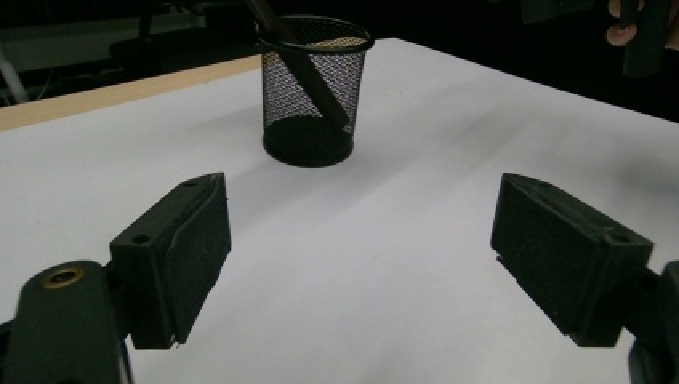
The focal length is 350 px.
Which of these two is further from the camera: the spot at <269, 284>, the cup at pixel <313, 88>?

The cup at pixel <313, 88>.

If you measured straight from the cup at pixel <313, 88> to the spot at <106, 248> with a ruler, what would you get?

16.9 cm.

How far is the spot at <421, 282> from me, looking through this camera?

21.4 cm.

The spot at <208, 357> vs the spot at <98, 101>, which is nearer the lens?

The spot at <208, 357>.

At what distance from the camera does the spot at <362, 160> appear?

31.2 cm.

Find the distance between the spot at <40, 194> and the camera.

23.8 cm.

